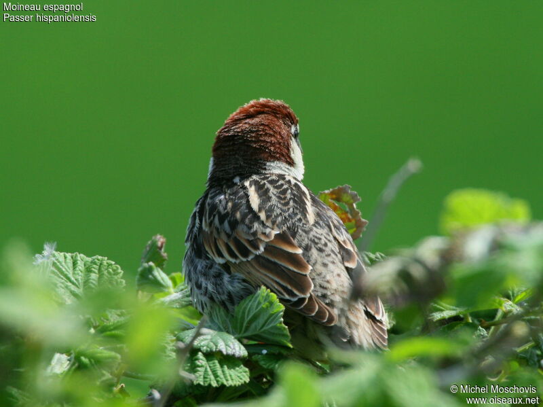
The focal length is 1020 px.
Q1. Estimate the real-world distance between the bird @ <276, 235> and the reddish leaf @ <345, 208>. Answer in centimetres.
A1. roughly 4.3 centimeters

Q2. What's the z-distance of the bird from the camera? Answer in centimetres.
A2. roughly 33.8 centimeters

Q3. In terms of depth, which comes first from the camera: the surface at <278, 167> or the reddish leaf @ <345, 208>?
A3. the reddish leaf @ <345, 208>

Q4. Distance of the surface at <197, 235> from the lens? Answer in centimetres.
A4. roughly 37.2 centimeters

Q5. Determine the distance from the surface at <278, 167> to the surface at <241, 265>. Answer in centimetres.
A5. roughly 6.8 centimeters

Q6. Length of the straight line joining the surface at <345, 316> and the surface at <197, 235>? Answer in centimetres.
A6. roughly 8.6 centimeters

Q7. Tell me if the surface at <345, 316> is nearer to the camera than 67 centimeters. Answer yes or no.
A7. yes

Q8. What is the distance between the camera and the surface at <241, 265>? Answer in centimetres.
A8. roughly 34.1 centimeters

